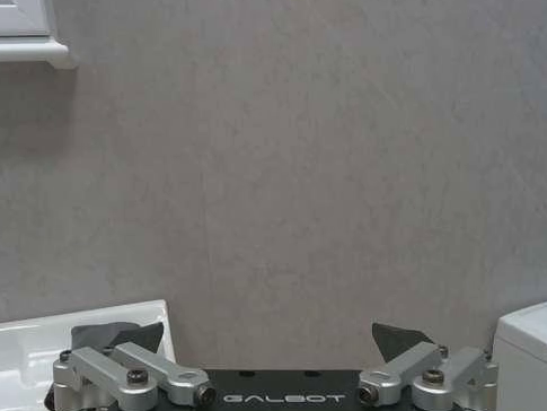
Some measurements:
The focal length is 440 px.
(1) Please determine how far apart the spot at pixel (144, 260) and the grey wall @ (343, 159) are. Give it in centimeters. A rough figure will do. Just the number.
Solution: 38
(2) Please determine how far apart the spot at pixel (112, 322) and the spot at pixel (139, 168) are. Give it in centimeters. A rough figure will do. Just the number.
Solution: 24
(3) Please determine how far apart the spot at pixel (213, 194) and the spot at pixel (318, 50) are. Give it in centimeters. A rough figure will do. Just the number.
Solution: 29
(4) Please determine how far apart the spot at pixel (41, 49) and the spot at pixel (446, 176) are. Give it in centimeters. A rough figure will do. Just the number.
Solution: 70
(5) What is the distance between the camera and the spot at pixel (139, 168)? Give it in centimeters. A rough figure will do. Just the number.
Solution: 67
(6) Which of the two, the spot at pixel (112, 322) or the grey wall @ (343, 159), is further from the camera?
Solution: grey wall @ (343, 159)
(7) distance camera the spot at pixel (144, 260)
Give it in centimeters. A rough figure will do. Just the number.
Solution: 69
(8) Is the spot at pixel (446, 176) less than 200 centimetres away from where the picture was taken? Answer yes or no.
Solution: Yes
